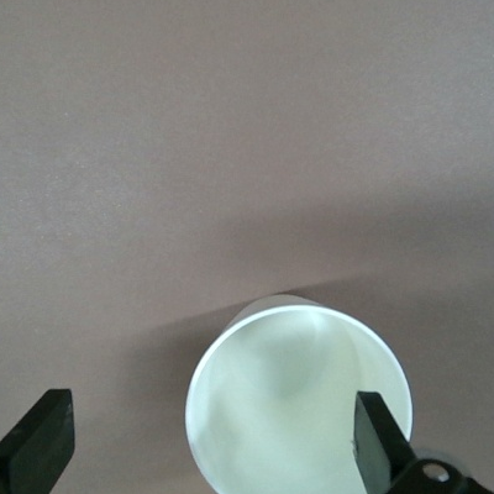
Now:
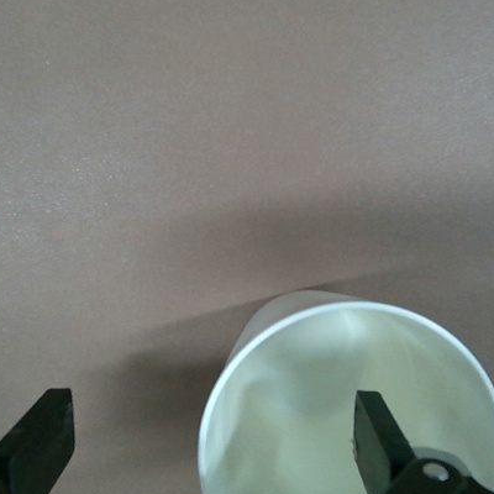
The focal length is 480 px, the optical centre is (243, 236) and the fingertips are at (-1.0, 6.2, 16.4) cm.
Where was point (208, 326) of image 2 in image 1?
[200, 325]
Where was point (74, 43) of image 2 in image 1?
[88, 97]
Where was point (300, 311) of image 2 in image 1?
[267, 310]
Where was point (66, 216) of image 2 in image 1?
[83, 238]
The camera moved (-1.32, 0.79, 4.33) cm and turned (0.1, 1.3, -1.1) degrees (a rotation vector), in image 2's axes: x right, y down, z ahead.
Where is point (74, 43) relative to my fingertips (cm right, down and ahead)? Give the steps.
Match in image 1: (88, 97)
Lens distortion: small
Corrected for the turn = (88, 97) rotated by (-0.1, -1.3, 1.1) degrees = (79, 94)
Disparity in y = 94 − 43 = 51 px
Pixels from centre = 94 − 236 = -142 px
Depth = (focal length × move down − pixels from centre × move ahead) ÷ disparity = (480 × 0.79 − (-142) × 4.33) ÷ 51 = (379.2 − (-614.86)) ÷ 51 = 994.06 ÷ 51 = 19.5 cm
Right of the camera = (x − centre x) × depth ÷ focal length = (74 − 243) × 19.5 ÷ 480 = -6.9 cm
Down from the camera = (y − centre y) × depth ÷ focal length = (43 − 236) × 19.5 ÷ 480 = -7.8 cm
From the fingertips = (right, down, depth) − fingertips = (-6.9, -7.8, 19.5) − (-1.0, 6.2, 16.4) = (-5.9, -14.0, 3.1) cm
Would closing now pinch that exact spot? no
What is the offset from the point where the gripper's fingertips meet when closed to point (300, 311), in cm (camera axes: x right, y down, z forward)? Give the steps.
Match in image 1: (267, 310)
Lens distortion: small
Corrected for the turn = (267, 310) rotated by (-0.1, -1.3, 1.1) degrees = (255, 311)
Disparity in x = 255 − 300 = -45 px
Pixels from centre = 255 − 243 = 12 px
Depth = (focal length × move right − pixels from centre × move ahead) ÷ disparity = (480 × (-1.32) − 12 × 4.33) ÷ (-45) = (-633.6 − 51.96) ÷ (-45) = -685.56 ÷ (-45) = 15.2 cm
Right of the camera = (x − centre x) × depth ÷ focal length = (300 − 243) × 15.2 ÷ 480 = 1.8 cm
Down from the camera = (y − centre y) × depth ÷ focal length = (311 − 236) × 15.2 ÷ 480 = 2.4 cm
From the fingertips = (right, down, depth) − fingertips = (1.8, 2.4, 15.2) − (-1.0, 6.2, 16.4) = (2.8, -3.8, -1.2) cm
Would closing now pinch that exact spot? no
